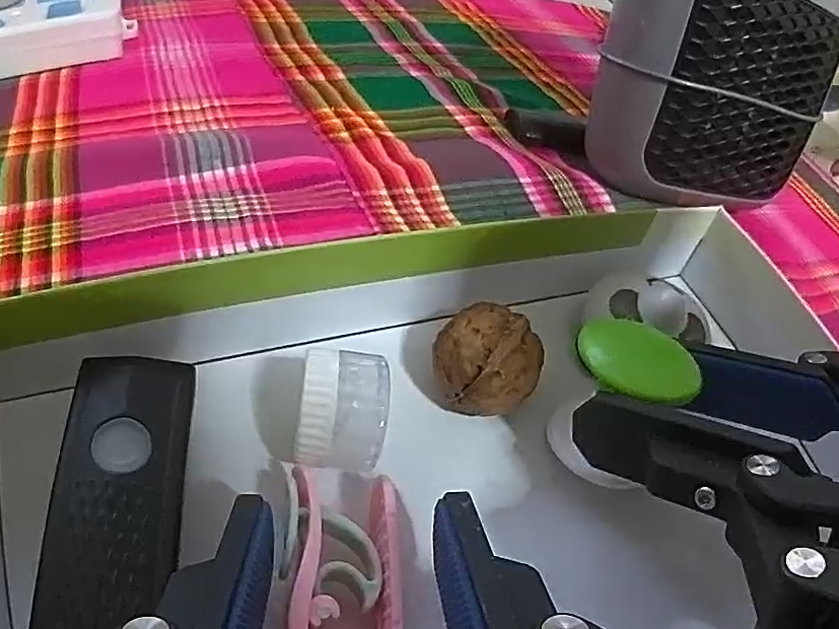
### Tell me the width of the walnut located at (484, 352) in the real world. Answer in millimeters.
29 millimeters

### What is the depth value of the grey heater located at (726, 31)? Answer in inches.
7.1 inches

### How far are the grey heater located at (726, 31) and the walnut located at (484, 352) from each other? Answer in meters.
0.164 meters

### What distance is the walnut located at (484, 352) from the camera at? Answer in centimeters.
15.0 centimeters

